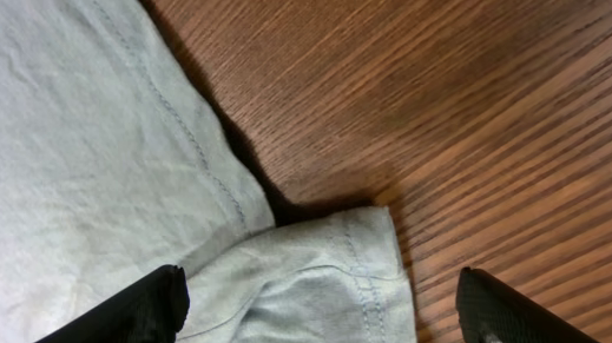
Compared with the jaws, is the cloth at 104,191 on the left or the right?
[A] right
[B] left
B
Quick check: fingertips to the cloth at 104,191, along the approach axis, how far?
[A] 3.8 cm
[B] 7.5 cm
B
